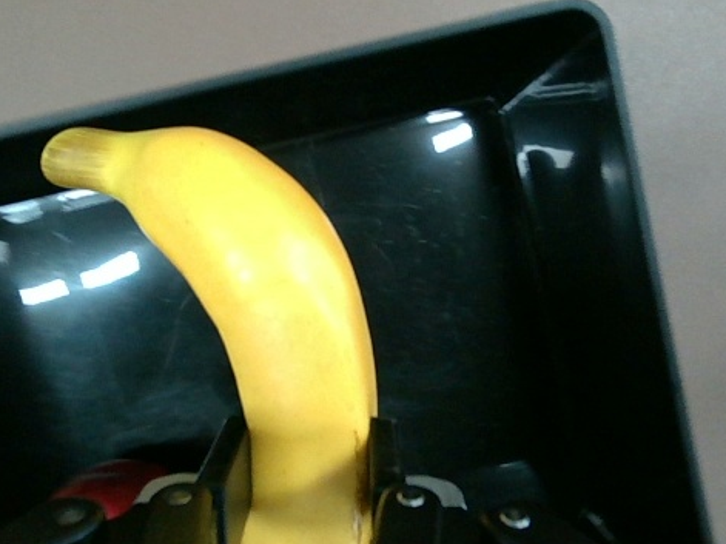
Operator: What depth does the camera see the banana @ (267, 319) at, in inches? Roughly is fine.
Robot: Approx. 6 in
Operator: Do you think the spot at (510, 204) or the spot at (85, 518) is closer to the camera?
Robot: The spot at (85, 518)
Operator: the camera and the spot at (208, 3) less than 7 in apart? Reply YES or NO.
Robot: NO
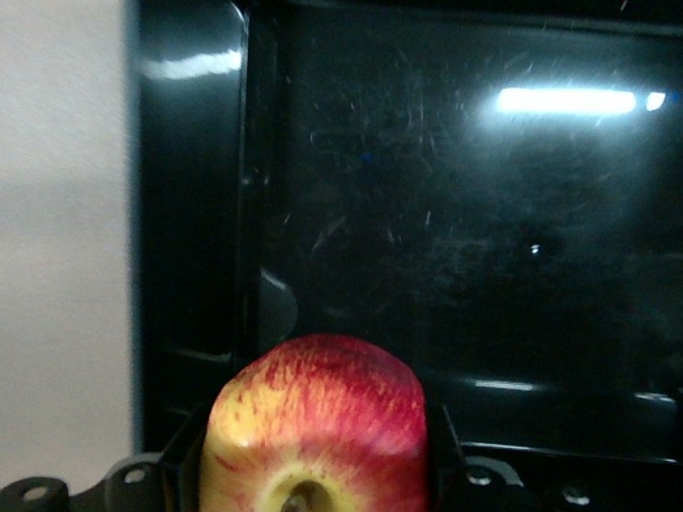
Operator: What depth does the camera see the spot at (452, 251) at, in inches? Roughly is fine.
Robot: Approx. 10 in
Operator: Do you think the box floor @ (479, 234) or the apple @ (316, 443) is closer to the camera?
Robot: The apple
Operator: the camera and the spot at (362, 380) less than 3.3 in apart? Reply YES or NO.
Robot: NO
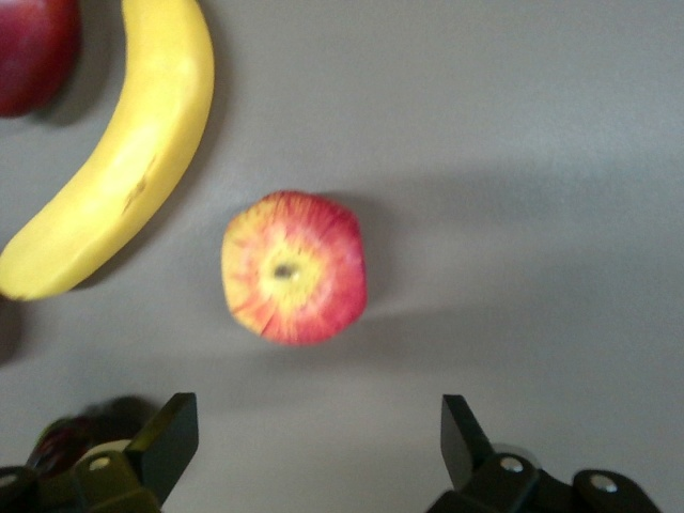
Operator: What depth does the camera see the spot at (106, 376) at, in inches? Roughly is fine.
Robot: Approx. 10 in
Operator: Do you think the yellow banana @ (123, 170) or the spot at (476, 480) is closer to the camera?
Robot: The spot at (476, 480)
Operator: the camera and the red-and-yellow mango @ (32, 47) less than 4.4 in apart? Reply YES or NO.
Robot: NO
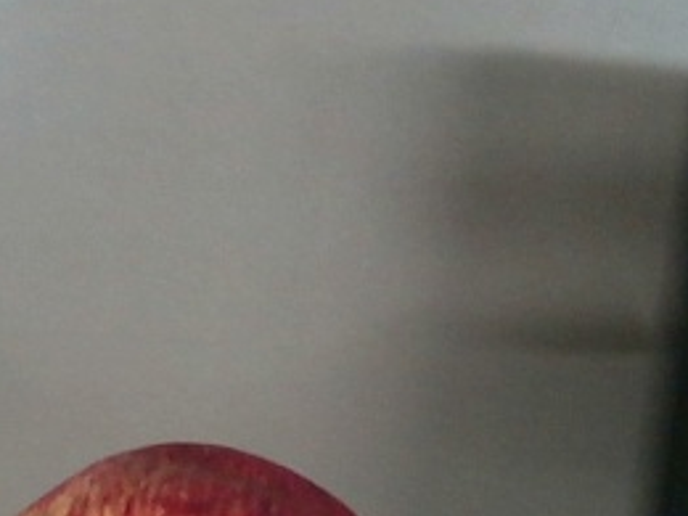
Operator: What depth does the camera see the spot at (226, 461) at, in inches? Roughly is fine.
Robot: Approx. 6 in
Operator: the camera and the spot at (178, 379) less than 40 in apart? Reply YES or NO.
Robot: YES
